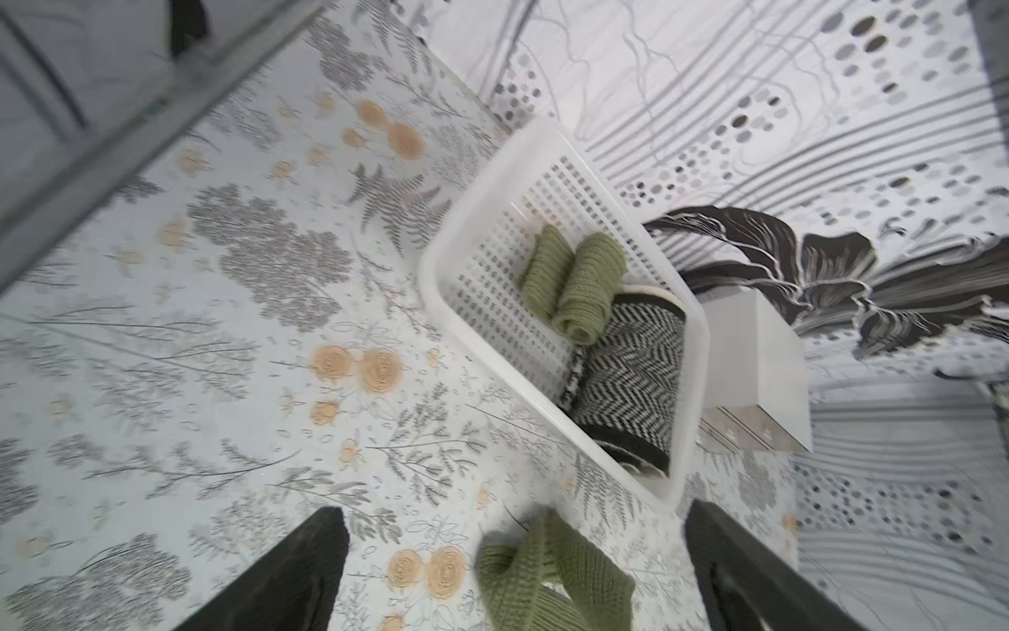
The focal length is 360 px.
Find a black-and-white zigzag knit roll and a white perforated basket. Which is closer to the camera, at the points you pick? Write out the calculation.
Black-and-white zigzag knit roll: at (618, 399), depth ≈ 37.8 cm
White perforated basket: at (537, 185), depth ≈ 43.5 cm
Depths: 37.8 < 43.5
Closer: black-and-white zigzag knit roll
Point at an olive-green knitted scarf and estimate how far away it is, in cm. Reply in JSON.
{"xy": [555, 557], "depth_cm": 35.9}
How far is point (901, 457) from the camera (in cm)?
71.0
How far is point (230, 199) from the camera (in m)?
0.29
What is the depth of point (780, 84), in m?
0.39
